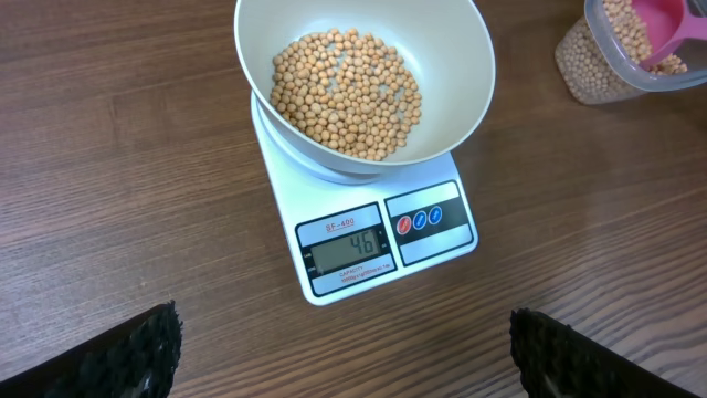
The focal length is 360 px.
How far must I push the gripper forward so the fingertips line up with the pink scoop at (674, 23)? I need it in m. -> 0.28 m.
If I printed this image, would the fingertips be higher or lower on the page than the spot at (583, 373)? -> Higher.
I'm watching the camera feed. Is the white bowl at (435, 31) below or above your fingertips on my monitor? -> Above.
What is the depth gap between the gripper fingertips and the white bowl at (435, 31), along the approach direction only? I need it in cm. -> 23 cm.
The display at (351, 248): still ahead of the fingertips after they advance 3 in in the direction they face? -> Yep.
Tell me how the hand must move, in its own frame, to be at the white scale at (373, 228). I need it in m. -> Right: 0.02 m, down: 0.07 m, forward: 0.17 m.
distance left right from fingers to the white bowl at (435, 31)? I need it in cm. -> Right: 6 cm.
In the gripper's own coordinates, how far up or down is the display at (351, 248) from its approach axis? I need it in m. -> Down: 0.08 m.
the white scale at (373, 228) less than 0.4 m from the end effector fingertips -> Yep.
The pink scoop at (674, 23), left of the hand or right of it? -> Right.
